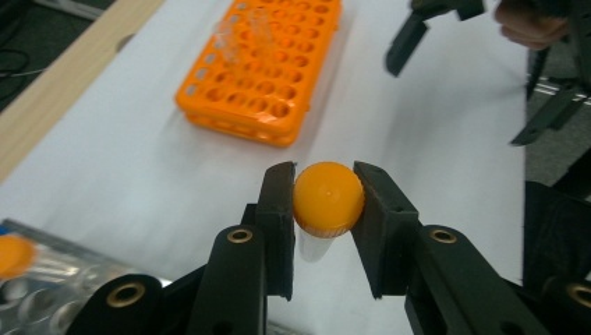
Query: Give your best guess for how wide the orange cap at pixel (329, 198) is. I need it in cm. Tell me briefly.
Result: Close to 1.9 cm.
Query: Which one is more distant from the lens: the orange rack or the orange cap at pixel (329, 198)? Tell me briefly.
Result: Farther: the orange rack
